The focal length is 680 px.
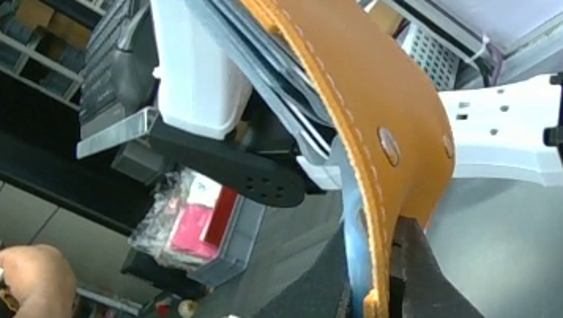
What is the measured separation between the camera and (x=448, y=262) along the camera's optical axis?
0.701m

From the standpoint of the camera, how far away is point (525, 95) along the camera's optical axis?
0.423 m

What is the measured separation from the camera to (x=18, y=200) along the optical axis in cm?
409.8

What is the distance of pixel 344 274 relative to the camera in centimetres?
10.6

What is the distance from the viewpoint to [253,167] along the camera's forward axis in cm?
51.1

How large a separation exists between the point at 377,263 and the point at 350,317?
1.3 cm

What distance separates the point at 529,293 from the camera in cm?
57.1

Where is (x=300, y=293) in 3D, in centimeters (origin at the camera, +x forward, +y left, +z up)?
(10.0, -0.3, -1.9)

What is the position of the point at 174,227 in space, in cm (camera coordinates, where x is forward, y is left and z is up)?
(356.9, 51.3, -34.2)

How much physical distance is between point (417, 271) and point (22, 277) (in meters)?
1.027

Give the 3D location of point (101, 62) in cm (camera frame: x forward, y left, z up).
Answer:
(80.8, 19.5, 10.9)

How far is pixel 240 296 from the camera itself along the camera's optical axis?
3447 mm

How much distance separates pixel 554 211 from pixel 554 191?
0.023 m

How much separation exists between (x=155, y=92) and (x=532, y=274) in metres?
0.367

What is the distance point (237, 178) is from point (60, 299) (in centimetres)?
63.4

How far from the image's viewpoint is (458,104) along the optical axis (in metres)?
0.449

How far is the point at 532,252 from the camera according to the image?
23.34 inches
